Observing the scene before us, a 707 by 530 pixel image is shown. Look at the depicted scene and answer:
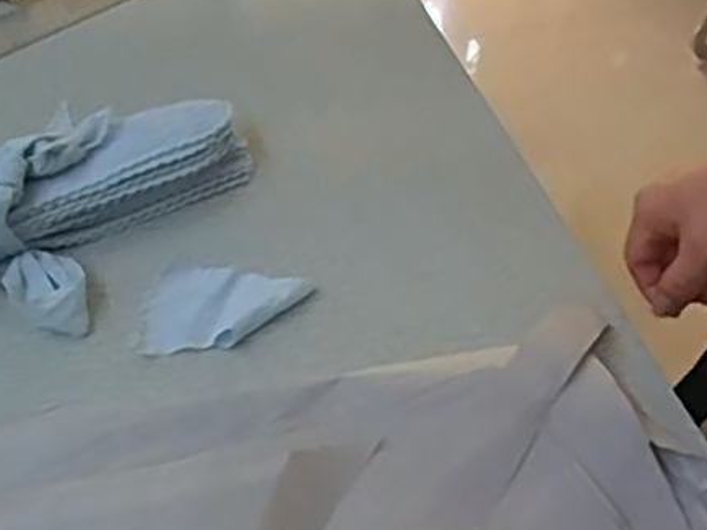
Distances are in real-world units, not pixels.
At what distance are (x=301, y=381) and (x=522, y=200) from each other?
60.8cm

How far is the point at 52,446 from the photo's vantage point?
1.621ft

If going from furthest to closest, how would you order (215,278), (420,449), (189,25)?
(189,25)
(215,278)
(420,449)

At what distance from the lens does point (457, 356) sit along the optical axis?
1.820 ft

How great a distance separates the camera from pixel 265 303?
0.57 metres

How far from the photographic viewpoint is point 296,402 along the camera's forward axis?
0.52 metres

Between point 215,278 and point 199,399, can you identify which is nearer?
point 199,399

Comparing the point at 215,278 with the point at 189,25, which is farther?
the point at 189,25

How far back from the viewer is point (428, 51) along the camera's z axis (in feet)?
3.37

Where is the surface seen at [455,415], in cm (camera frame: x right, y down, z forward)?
(5.4, 8.4, 51.8)

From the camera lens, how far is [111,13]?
0.80 metres

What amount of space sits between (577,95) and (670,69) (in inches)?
9.15

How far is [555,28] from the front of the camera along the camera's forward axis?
2635mm

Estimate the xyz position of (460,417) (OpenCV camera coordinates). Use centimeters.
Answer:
(5.7, 8.4, 51.8)

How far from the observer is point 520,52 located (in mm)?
2686

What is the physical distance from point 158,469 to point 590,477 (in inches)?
9.16

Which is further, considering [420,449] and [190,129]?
[190,129]

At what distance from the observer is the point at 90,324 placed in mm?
560

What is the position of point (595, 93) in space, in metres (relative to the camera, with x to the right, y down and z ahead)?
(0.618, -0.445, 2.557)

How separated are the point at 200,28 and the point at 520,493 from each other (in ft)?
1.81

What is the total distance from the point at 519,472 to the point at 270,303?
0.18 meters

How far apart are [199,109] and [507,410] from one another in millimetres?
306

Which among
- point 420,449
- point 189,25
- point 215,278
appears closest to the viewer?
point 420,449
